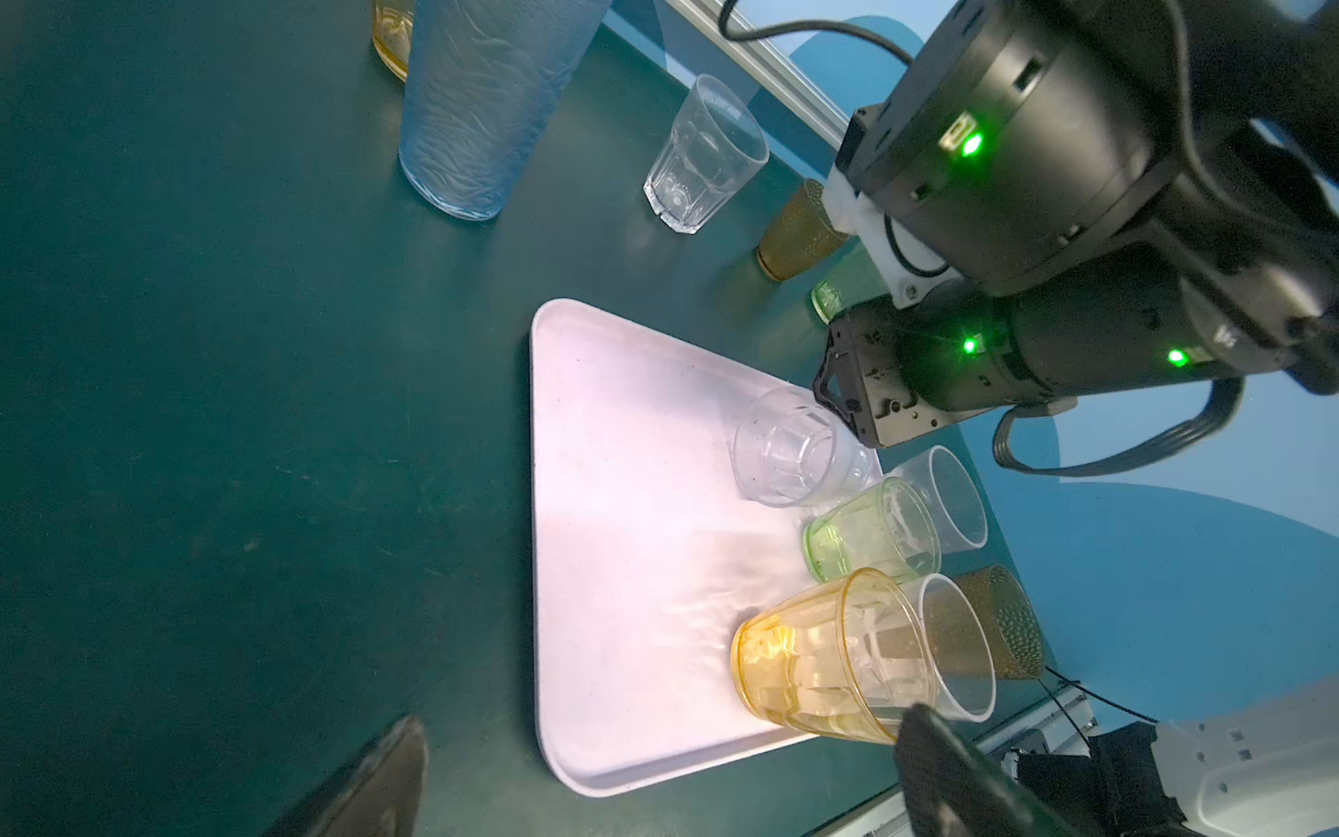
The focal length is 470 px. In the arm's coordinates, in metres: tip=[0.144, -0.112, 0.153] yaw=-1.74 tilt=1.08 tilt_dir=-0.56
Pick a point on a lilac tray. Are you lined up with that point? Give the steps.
Lilac tray: pixel (616, 508)
Going straight down, the gripper lands at: (454, 728)
Error right in the image ≈ 0.071 m
Error up in the image ≈ 0.107 m
Image right, in the arm's axes = (cos(yaw), sin(yaw)) = (cos(-1.74), sin(-1.74)) = (-0.168, -0.986)
Image up, in the arm's axes = (-sin(yaw), cos(yaw)) = (0.986, -0.168)
Move = error right · image right + error up · image up = 0.071 · (-0.168, -0.986) + 0.107 · (0.986, -0.168) = (0.094, -0.088) m
New position = tip + move = (0.144, -0.112) + (0.094, -0.088) = (0.238, -0.200) m
Distance to move = √(0.094² + (-0.088)²) = 0.129 m
Lined up (within 0.02 m)? 0.129 ≥ 0.02, so no
